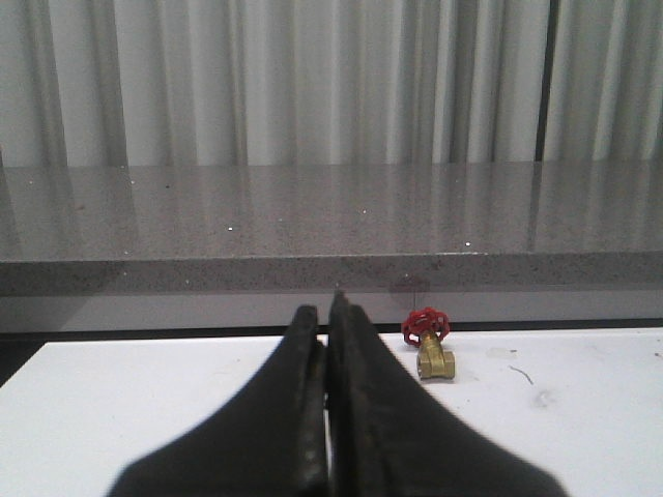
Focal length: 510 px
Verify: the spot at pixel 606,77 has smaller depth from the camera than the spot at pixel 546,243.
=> No.
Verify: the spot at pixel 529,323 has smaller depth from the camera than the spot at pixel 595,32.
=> Yes.
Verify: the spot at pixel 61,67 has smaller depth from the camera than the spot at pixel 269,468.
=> No.
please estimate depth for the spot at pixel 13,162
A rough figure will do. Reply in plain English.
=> I'd say 45 inches.
